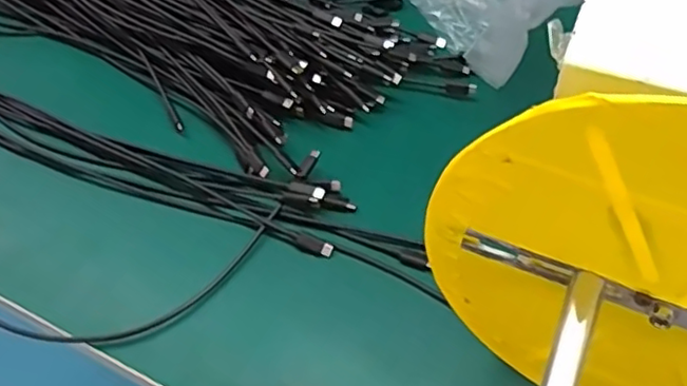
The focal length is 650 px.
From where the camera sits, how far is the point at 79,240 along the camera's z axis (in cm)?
50.6

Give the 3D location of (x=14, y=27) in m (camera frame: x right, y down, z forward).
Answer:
(-0.320, -0.163, 0.651)

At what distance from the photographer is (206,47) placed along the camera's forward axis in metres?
0.577

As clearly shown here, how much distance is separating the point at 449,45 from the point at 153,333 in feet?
1.213

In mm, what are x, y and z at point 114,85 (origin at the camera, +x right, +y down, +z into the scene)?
(-194, -93, 566)

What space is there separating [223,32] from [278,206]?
176 millimetres

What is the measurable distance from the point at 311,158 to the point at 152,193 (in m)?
0.127

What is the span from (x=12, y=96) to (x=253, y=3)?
0.731ft

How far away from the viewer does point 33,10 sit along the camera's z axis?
66.8 centimetres

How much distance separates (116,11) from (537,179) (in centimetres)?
49.1

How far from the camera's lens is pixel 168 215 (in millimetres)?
505

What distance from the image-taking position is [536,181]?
235 millimetres

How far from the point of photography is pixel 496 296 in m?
0.306

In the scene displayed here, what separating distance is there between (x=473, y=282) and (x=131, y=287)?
29.4 centimetres

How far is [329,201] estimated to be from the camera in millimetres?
495

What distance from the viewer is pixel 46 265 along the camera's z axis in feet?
1.636

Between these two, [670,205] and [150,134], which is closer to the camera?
[670,205]

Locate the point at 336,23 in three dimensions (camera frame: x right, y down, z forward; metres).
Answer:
(-0.006, -0.153, 0.583)

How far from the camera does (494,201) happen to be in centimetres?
24.8
